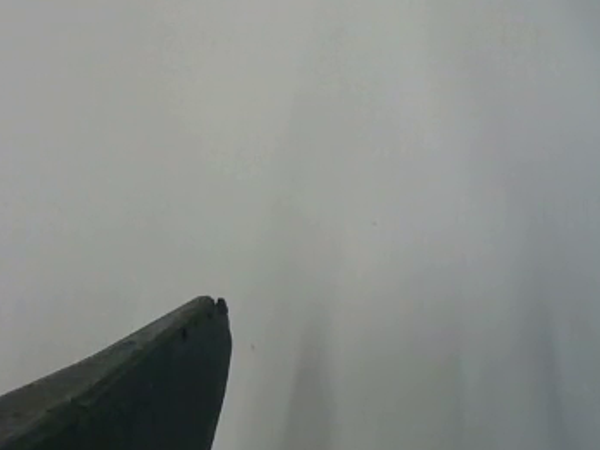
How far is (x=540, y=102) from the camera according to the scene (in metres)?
0.231

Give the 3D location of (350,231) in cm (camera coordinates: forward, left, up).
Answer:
(22.2, -1.5, -0.2)

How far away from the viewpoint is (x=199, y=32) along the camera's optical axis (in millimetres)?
268

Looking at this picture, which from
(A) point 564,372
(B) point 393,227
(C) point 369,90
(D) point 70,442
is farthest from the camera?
(C) point 369,90

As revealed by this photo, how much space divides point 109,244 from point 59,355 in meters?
0.034

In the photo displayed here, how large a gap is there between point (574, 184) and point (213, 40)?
0.132 m

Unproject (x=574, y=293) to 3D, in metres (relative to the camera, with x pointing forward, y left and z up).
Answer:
(0.200, -0.077, -0.019)

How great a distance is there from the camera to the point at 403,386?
0.197m

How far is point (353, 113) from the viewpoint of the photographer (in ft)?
0.792

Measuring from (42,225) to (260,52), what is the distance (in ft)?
0.285

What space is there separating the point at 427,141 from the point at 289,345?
0.250 feet

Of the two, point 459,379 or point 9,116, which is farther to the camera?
point 9,116

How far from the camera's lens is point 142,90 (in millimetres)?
259

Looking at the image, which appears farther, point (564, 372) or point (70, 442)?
point (564, 372)

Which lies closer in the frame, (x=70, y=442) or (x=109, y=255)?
(x=70, y=442)

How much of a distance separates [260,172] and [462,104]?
0.221 ft

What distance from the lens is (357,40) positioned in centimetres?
25.5

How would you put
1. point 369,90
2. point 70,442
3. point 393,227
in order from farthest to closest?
point 369,90 → point 393,227 → point 70,442

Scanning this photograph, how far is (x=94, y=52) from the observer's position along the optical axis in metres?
0.270

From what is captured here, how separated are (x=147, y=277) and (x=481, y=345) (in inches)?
3.81

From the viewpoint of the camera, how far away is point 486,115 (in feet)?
0.762

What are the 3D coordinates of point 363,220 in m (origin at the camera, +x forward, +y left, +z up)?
(0.222, -0.020, 0.001)

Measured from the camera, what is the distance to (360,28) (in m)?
0.257
